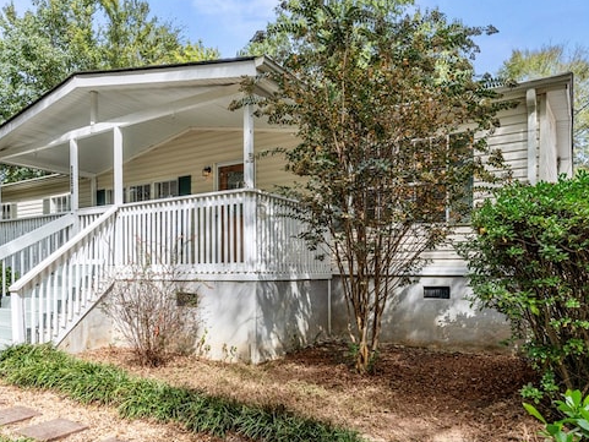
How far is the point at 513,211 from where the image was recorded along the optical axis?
3534 millimetres

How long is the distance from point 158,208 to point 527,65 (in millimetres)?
22404

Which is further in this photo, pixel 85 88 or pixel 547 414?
pixel 85 88

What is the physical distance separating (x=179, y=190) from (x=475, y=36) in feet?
22.8

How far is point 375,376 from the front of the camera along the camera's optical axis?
5.14 metres

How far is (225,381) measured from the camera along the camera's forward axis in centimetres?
471

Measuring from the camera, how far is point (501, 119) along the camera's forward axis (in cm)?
672

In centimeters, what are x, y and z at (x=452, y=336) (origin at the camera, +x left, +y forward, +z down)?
(-237, 672, 173)

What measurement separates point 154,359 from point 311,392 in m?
2.13

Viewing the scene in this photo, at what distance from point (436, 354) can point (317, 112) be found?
12.8ft

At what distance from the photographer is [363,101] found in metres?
4.73

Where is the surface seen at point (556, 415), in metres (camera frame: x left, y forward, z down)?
(-2.13, 3.66, 1.58)

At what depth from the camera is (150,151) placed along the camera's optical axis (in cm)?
1062

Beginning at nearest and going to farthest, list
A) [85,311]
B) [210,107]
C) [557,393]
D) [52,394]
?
[557,393]
[52,394]
[85,311]
[210,107]

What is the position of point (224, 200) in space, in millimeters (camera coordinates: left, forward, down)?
(974, 6116, -287)

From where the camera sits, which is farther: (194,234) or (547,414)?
(194,234)

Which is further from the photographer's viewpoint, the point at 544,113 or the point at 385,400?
the point at 544,113

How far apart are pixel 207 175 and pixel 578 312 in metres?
7.53

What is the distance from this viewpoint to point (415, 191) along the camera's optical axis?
4723mm

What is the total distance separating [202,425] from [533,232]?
117 inches

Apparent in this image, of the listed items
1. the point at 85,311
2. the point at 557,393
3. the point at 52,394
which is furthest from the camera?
the point at 85,311

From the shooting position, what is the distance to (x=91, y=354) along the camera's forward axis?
5.92 meters

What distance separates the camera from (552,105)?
6.96 metres
